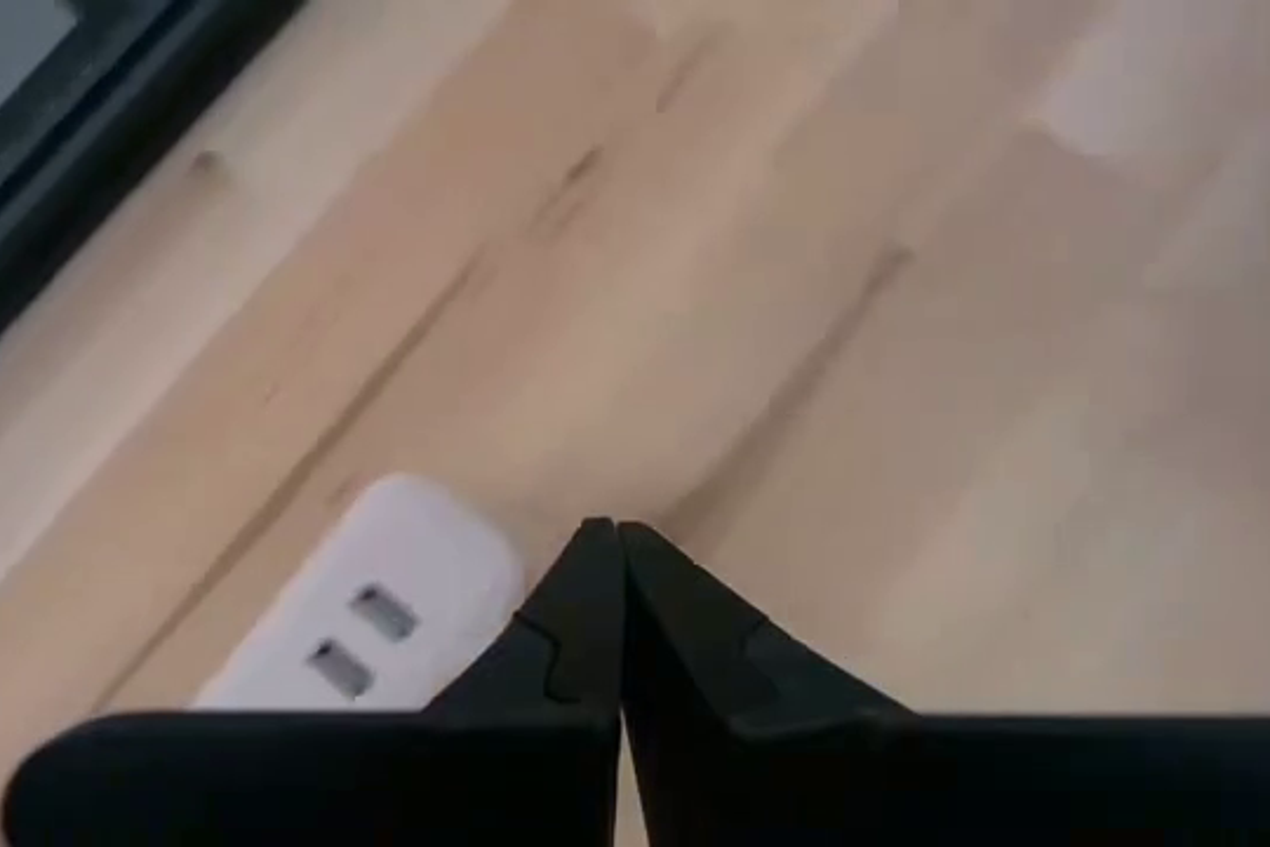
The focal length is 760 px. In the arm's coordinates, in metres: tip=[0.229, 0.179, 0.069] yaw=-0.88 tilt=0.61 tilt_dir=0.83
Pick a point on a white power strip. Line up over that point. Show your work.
White power strip: at (398, 601)
Where the gripper would land: (624, 588)
Offset right in the picture ≈ -0.055 m
Offset up in the picture ≈ -0.002 m
Picture right, in the arm's axes = (cos(yaw), sin(yaw)) = (cos(-0.88), sin(-0.88)) = (0.637, -0.771)
Picture up, in the arm's axes = (-sin(yaw), cos(yaw)) = (0.771, 0.637)
Move = offset right × picture right + offset up × picture up = -0.055 × (0.637, -0.771) + (-0.002) × (0.771, 0.637) = (-0.037, 0.041) m
New position = tip + move = (0.229, 0.179) + (-0.037, 0.041) = (0.192, 0.220) m
Distance to move = √((-0.037)² + 0.041²) = 0.055 m
Lined up before the move (within 0.02 m)? 0.055 ≥ 0.02, so no
